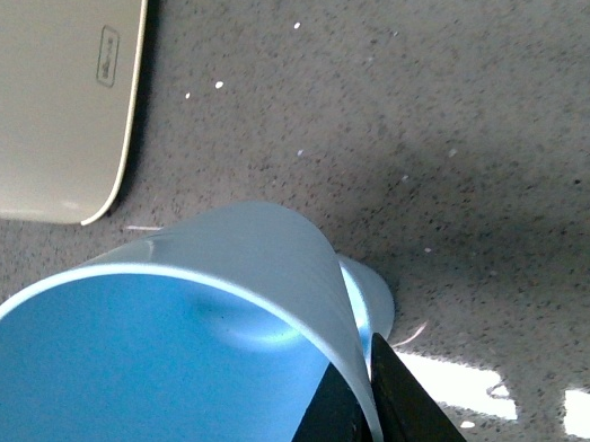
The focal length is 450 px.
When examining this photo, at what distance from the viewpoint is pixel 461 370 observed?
0.780 feet

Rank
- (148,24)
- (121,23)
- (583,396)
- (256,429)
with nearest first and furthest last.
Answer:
(256,429)
(583,396)
(121,23)
(148,24)

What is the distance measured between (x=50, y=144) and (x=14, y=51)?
0.177 feet

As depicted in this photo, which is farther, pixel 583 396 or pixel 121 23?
pixel 121 23

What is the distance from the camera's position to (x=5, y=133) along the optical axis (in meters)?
0.26

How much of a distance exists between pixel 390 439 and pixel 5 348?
0.237ft

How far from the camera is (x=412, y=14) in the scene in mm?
267

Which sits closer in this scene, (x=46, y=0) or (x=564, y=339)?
(x=564, y=339)

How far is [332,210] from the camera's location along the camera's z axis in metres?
0.28

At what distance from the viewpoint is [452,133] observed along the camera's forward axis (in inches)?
9.87

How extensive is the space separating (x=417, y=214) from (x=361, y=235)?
0.116 ft

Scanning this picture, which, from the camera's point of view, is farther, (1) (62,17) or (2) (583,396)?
(1) (62,17)

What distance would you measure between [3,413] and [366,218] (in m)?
0.21

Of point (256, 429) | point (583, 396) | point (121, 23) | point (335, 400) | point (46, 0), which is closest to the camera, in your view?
point (335, 400)

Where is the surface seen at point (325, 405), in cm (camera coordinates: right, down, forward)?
(0.5, 3.1, 7.3)

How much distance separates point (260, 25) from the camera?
1.025 ft

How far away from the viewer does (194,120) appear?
0.33m

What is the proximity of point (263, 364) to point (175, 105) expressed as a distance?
0.24 metres

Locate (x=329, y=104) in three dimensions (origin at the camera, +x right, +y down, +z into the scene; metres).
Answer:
(0.022, -0.073, 0.285)

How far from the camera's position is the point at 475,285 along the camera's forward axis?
9.39 inches

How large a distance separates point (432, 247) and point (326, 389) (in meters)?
0.19

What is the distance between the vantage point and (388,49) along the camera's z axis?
0.27m

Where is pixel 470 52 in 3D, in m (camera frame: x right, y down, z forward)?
(0.098, -0.094, 0.250)
